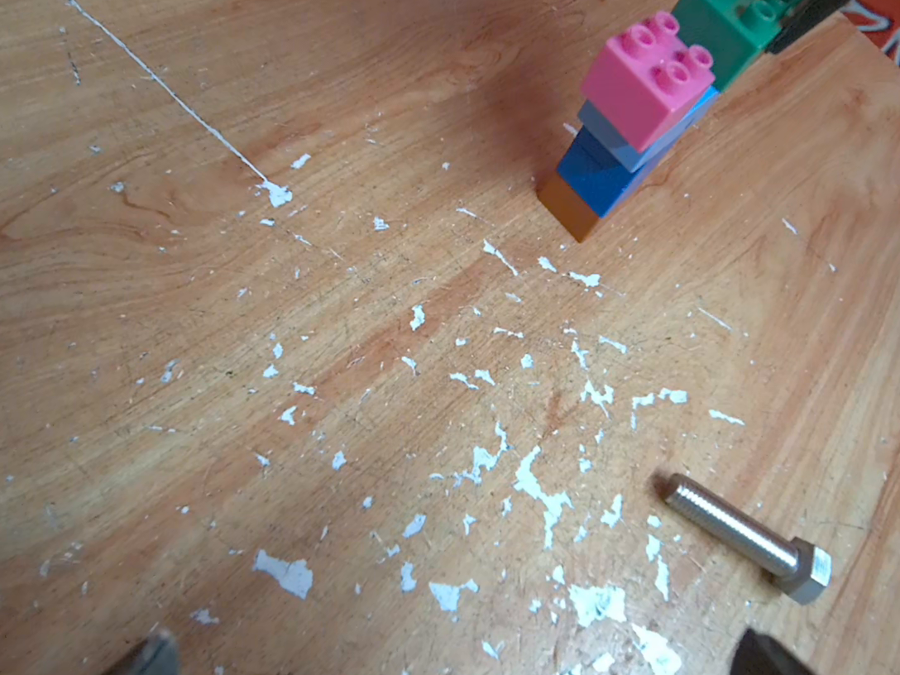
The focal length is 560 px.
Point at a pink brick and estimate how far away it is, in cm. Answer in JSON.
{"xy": [647, 82], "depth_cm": 20.0}
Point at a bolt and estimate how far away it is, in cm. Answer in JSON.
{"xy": [796, 561], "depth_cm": 21.9}
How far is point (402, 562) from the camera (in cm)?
18.8
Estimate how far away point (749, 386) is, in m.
0.273
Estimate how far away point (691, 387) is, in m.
0.260
